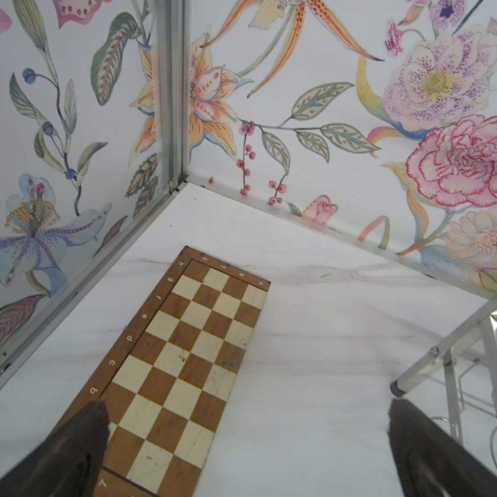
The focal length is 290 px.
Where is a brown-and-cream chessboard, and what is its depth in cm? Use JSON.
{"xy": [162, 380], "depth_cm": 26.7}
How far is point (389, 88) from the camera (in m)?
0.388
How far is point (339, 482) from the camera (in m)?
0.265
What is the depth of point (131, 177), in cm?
46.9
